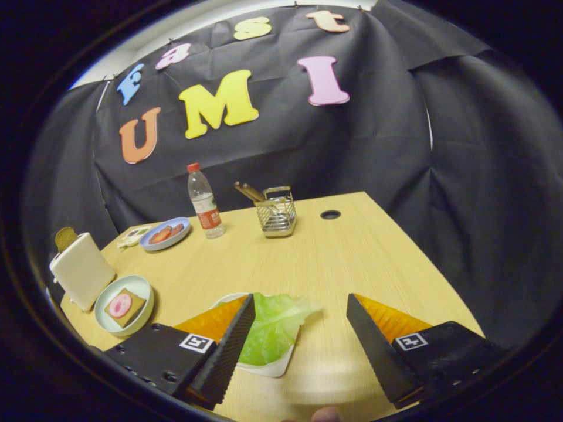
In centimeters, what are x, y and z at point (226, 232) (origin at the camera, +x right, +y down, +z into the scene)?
(-16.6, 7.4, 54.2)

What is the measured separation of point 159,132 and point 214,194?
504 millimetres

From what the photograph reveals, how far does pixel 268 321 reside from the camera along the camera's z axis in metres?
0.18

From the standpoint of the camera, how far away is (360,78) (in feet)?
1.77

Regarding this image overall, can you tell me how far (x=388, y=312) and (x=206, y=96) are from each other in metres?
0.98

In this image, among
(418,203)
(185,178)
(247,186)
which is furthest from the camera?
(185,178)

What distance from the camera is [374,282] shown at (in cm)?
23.2

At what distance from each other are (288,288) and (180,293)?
21.5 centimetres

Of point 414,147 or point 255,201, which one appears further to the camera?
point 414,147

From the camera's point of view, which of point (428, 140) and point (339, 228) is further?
point (428, 140)

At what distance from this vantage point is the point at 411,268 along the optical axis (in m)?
0.23

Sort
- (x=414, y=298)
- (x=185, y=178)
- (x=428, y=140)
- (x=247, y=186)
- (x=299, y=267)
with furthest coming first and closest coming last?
(x=185, y=178), (x=428, y=140), (x=247, y=186), (x=299, y=267), (x=414, y=298)

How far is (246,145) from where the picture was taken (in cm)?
73.2

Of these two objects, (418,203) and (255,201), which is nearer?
(255,201)

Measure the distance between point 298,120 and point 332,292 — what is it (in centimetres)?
69.3

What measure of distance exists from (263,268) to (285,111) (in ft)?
2.18

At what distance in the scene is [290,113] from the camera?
2.166 feet

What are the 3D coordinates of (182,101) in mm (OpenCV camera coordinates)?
(-508, -610, 664)

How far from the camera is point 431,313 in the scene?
0.14 m

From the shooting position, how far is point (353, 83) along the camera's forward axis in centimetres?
55.9

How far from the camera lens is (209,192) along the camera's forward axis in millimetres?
488

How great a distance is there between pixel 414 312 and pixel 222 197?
0.82m

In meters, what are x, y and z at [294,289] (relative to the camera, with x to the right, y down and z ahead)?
(0.017, 0.136, 0.262)
